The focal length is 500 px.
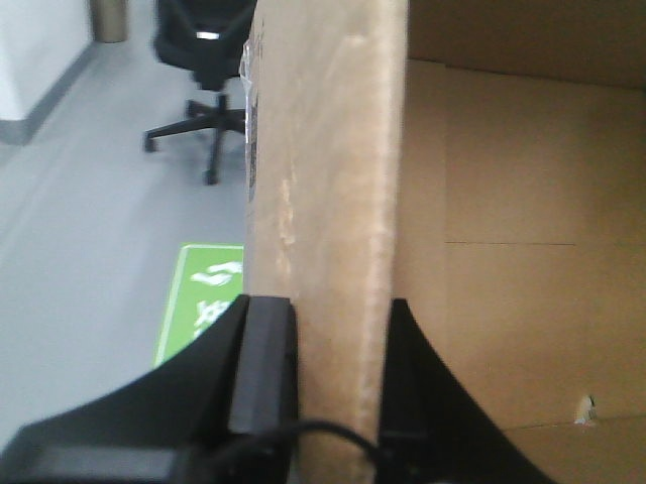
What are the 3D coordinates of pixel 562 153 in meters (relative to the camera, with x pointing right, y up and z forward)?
(0.187, 0.047, 0.369)

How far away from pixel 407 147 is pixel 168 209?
6.292 feet

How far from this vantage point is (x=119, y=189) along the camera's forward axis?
2213 millimetres

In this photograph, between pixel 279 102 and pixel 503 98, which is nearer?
pixel 279 102

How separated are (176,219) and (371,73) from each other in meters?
2.118

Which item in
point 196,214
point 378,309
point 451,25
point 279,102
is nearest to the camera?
point 378,309

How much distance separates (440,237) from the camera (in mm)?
364

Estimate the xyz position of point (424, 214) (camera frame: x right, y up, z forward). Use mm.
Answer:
(84, 2, 359)

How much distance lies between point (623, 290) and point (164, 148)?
7.865ft

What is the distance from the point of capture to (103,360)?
1.551 metres

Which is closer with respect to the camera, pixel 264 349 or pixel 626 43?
pixel 264 349

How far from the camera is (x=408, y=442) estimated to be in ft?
0.226

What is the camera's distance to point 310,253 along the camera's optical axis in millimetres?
101

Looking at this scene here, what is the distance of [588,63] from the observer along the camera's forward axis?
33.2 cm

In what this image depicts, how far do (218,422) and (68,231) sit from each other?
2.097 metres

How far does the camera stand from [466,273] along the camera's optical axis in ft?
1.128

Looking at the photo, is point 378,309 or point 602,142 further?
point 602,142

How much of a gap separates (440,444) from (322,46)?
79mm

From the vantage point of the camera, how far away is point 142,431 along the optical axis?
6.0cm

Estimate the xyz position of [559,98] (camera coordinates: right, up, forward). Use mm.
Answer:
(185, 87, 368)

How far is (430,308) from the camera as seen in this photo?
1.157ft

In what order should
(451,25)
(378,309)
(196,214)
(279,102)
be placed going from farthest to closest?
(196,214)
(451,25)
(279,102)
(378,309)

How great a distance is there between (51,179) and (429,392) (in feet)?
7.880
